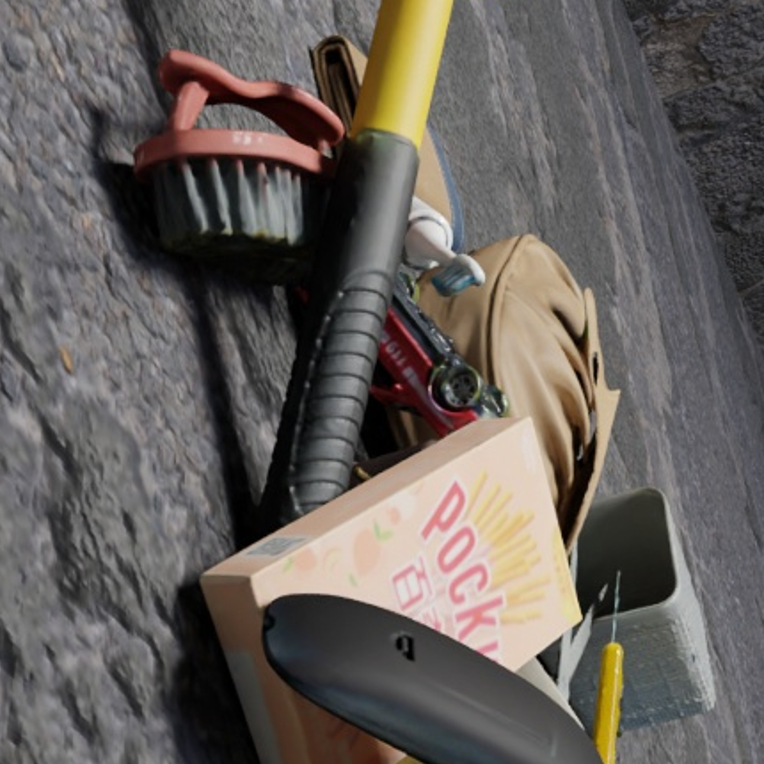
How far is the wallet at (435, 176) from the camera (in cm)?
86.8
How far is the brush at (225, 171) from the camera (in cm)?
60.7
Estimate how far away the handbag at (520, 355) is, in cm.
81.1
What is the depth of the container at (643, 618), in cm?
93.6
